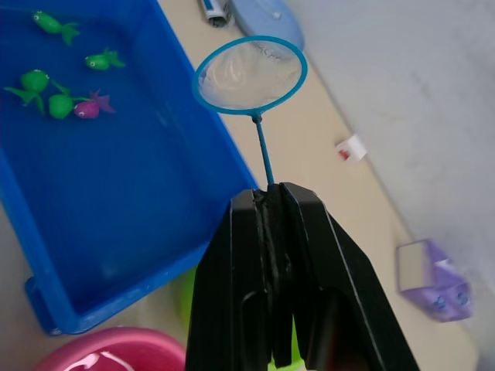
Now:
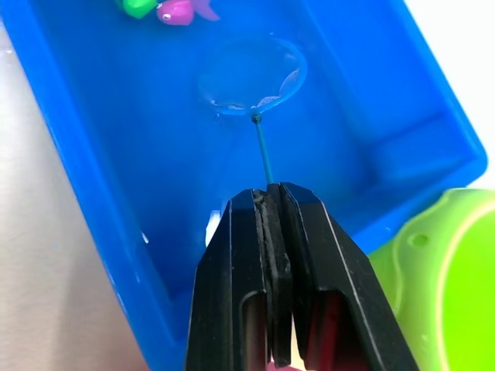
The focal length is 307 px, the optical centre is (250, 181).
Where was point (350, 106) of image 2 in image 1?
[203, 182]
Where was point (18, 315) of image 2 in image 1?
out of view
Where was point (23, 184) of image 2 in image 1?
out of view
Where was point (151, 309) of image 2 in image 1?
[72, 299]
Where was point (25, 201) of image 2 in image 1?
out of view
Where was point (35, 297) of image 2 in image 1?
out of view
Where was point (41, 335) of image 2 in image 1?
out of view
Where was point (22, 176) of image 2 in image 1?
out of view
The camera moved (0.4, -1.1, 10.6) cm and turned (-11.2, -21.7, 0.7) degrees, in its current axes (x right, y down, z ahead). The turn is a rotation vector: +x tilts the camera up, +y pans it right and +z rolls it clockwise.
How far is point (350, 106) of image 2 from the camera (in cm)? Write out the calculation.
Match in image 1: (203, 182)
Lens distortion: small
With the camera's turn undone = (203, 182) rotated by (11.2, 21.7, -0.7) degrees = (321, 120)
Parallax in x = 321 - 350 = -29 px
Pixels from centre = 321 - 250 = 71 px
Depth = (focal length * move right - pixels from centre * move ahead) / parallax = (307 * 0.4 - 71 * 10.6) / (-29) = (122.8 - 752.6) / (-29) = -629.8 / (-29) = 21.7 cm
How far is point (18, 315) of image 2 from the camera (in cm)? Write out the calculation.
Match in image 1: out of view, so can't triangulate
Estimated depth ~ 15.0 cm
